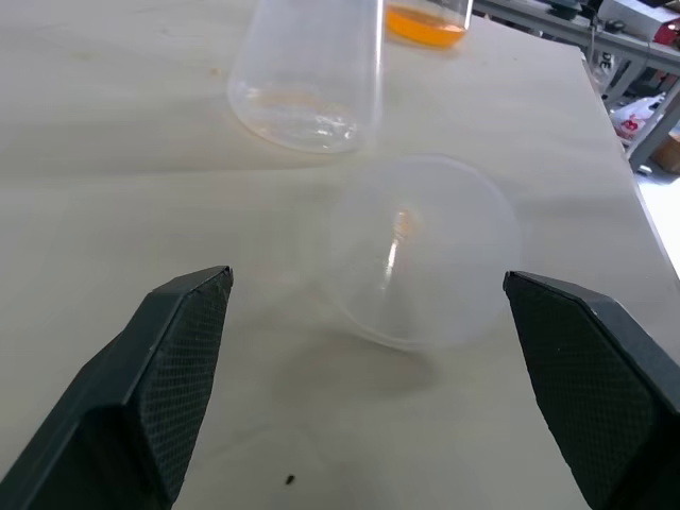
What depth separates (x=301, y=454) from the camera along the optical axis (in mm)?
110

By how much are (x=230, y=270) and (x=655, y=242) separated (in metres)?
0.29

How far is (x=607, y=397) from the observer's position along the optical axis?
0.213 ft

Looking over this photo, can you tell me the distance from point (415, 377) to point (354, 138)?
0.16 m

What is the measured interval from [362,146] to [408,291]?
0.12 meters

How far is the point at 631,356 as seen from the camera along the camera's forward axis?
0.205 feet

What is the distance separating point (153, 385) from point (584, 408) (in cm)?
6.9

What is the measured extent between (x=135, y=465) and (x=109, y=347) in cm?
1.8

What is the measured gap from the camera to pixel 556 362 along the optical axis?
0.08 m

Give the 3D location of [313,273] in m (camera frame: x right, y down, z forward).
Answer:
(-0.010, 0.007, 0.160)

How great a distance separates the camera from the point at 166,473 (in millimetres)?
64

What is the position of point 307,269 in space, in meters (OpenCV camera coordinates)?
(-0.012, 0.005, 0.161)

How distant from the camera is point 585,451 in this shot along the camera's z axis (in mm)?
69

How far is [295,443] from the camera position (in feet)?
0.36

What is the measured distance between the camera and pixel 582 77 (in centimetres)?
47.1

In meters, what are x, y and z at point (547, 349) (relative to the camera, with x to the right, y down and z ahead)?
(0.041, 0.018, 0.081)

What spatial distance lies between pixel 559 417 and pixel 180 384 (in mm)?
68

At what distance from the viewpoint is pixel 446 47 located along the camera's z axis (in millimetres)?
419
